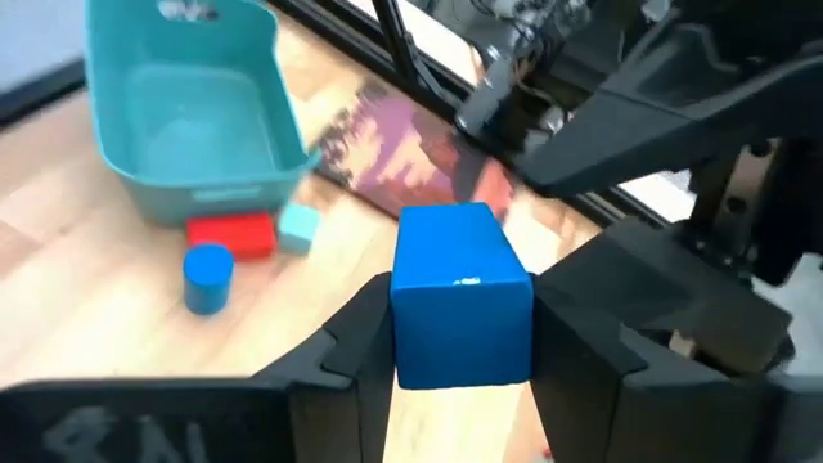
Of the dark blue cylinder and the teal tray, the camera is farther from the teal tray.
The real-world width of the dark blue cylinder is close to 1.1 in.
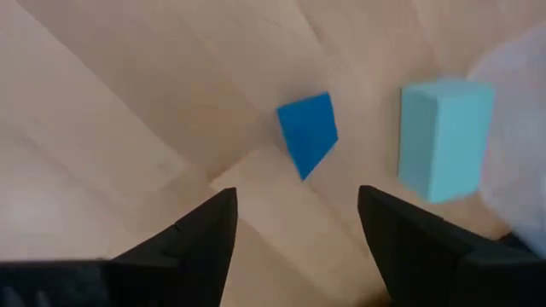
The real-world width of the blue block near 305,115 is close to 1.2 in.
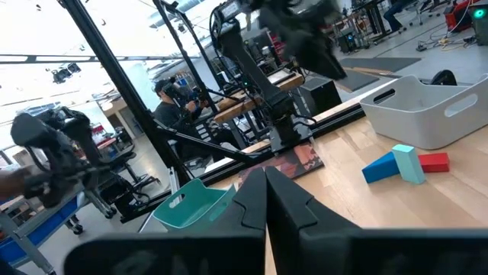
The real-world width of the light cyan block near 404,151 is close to 1.2 in.
